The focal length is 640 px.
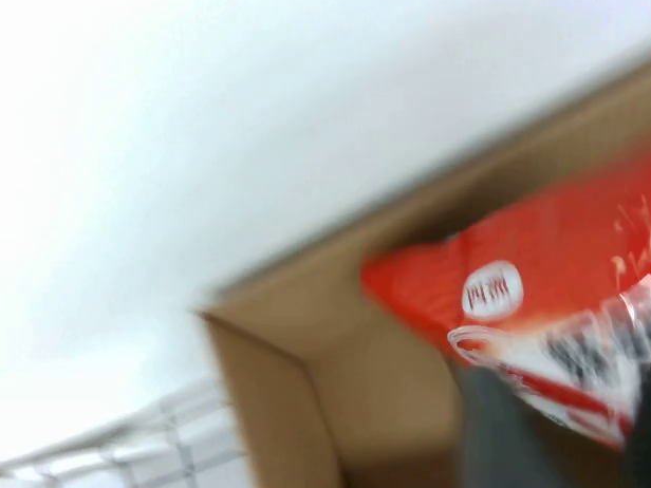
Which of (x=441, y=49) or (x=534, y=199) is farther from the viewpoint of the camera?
(x=534, y=199)

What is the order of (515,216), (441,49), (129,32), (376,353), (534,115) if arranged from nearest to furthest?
(129,32)
(441,49)
(515,216)
(534,115)
(376,353)

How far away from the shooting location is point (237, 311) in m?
0.359

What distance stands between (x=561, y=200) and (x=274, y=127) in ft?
0.428

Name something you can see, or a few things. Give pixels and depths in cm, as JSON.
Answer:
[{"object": "red bag", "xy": [553, 264], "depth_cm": 27.4}]

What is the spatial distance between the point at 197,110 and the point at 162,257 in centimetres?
10.2

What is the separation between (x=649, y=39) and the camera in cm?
31.2

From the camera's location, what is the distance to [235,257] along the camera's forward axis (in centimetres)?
34.8

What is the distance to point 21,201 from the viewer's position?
25.7 cm

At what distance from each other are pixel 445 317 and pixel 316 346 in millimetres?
155

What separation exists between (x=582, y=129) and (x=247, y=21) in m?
0.193

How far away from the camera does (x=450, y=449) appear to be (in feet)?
1.341

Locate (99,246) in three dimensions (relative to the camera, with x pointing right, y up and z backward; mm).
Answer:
(-106, -1, -298)

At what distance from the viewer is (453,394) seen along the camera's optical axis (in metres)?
0.421

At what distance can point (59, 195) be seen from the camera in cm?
26.2

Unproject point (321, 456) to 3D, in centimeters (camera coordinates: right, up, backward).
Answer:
(-0.2, -13.5, -40.2)

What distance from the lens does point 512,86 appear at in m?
0.305

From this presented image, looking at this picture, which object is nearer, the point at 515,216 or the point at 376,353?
the point at 515,216
